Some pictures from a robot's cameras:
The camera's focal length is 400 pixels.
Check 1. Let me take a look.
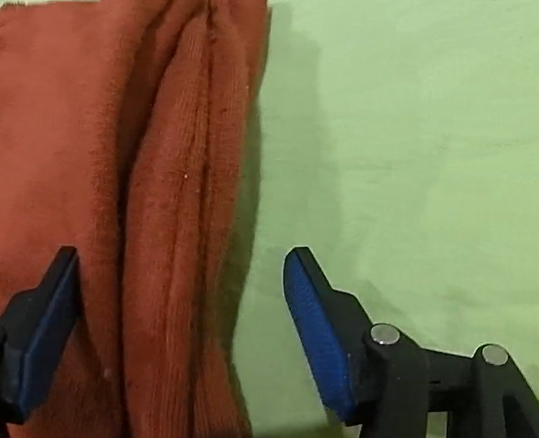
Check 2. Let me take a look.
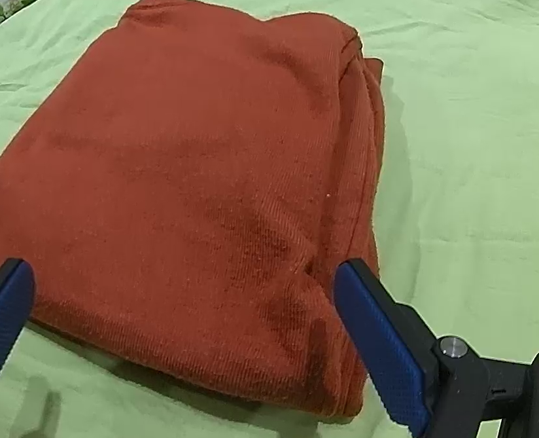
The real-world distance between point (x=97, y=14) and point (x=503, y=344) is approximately 490 millimeters.
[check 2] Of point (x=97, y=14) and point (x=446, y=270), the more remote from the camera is point (x=97, y=14).
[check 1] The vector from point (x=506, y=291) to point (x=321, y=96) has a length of 89 millimeters.
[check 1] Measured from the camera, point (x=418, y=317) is 105 millimeters away.
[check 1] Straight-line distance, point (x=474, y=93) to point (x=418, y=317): 69 millimeters.
